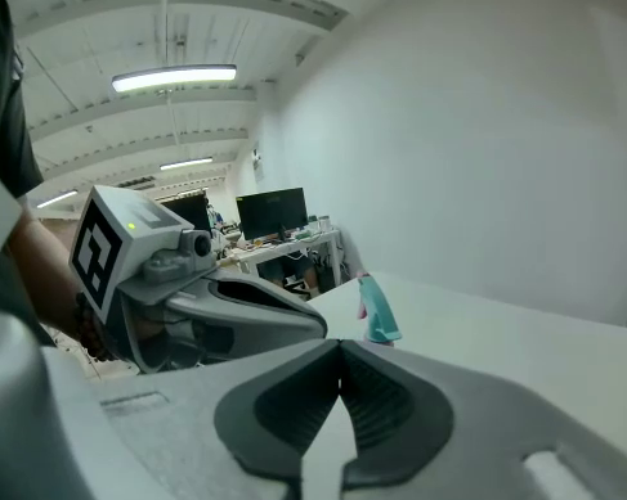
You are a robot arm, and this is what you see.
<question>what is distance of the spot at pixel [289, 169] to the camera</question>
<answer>Roughly 256.0 centimeters.</answer>
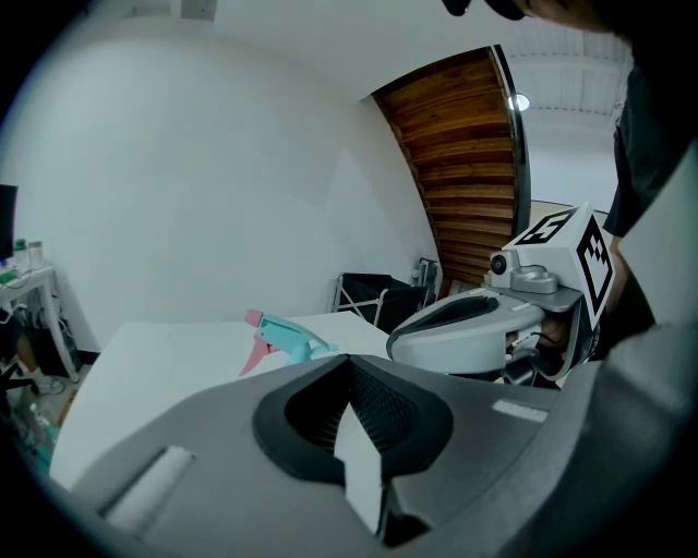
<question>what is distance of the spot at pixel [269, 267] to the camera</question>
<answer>Roughly 112.6 centimeters.</answer>
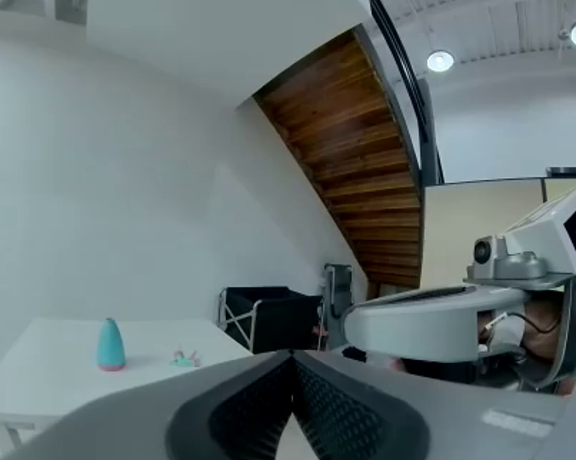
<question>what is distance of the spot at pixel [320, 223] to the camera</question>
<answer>Roughly 281.3 centimeters.</answer>
